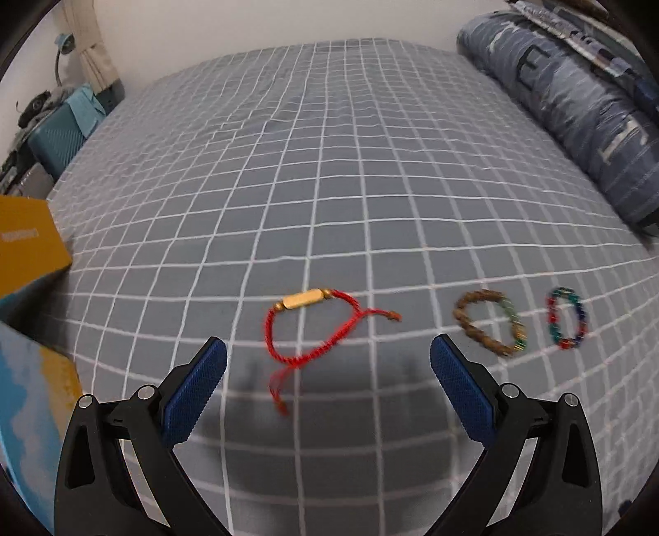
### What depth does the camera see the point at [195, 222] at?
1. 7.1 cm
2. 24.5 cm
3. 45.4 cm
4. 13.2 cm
2.

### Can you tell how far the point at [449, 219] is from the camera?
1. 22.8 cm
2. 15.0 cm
1.

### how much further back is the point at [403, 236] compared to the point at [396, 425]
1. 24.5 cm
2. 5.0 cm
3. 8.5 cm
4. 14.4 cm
3.

